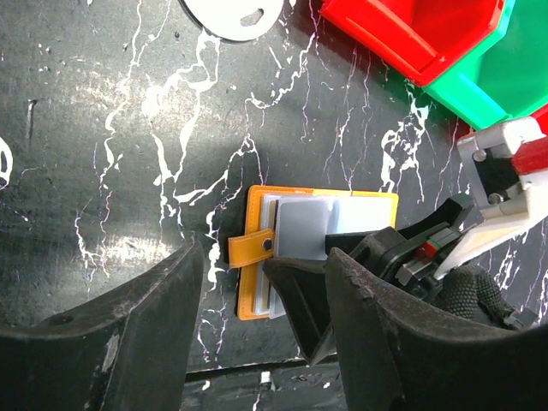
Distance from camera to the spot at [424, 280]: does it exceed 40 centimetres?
no

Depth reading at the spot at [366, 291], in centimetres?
The estimated depth of the spot at [366, 291] from the camera is 9.6 centimetres.

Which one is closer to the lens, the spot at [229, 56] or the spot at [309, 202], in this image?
Of the spot at [229, 56] and the spot at [309, 202], nearest the camera position is the spot at [229, 56].

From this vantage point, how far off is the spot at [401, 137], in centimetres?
The camera is separated from the spot at [401, 137] by 35.5 centimetres.

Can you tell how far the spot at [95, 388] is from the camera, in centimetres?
The depth at the spot at [95, 388] is 5.9 centimetres.

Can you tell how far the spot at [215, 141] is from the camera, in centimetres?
The camera is separated from the spot at [215, 141] by 25.5 centimetres.

